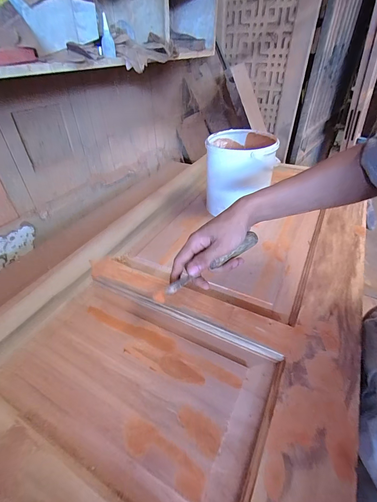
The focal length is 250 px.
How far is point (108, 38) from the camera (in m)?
0.685
